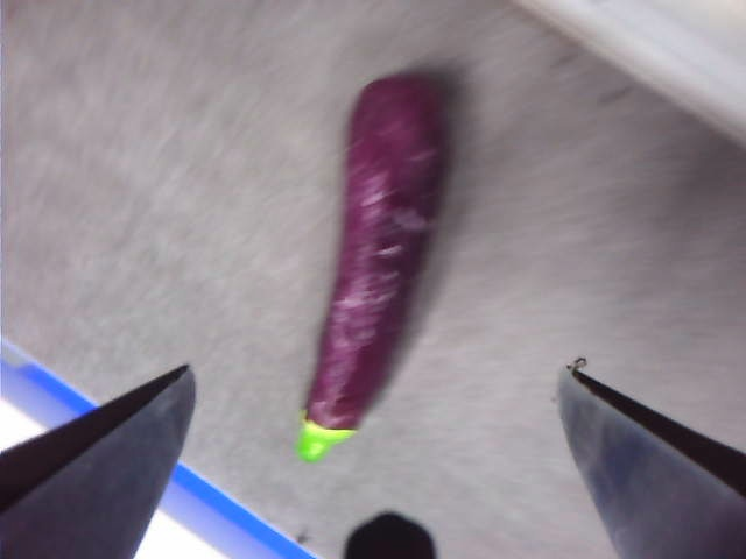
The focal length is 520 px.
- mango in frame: NO
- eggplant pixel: (379, 262)
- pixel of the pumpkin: Can't see any pumpkin
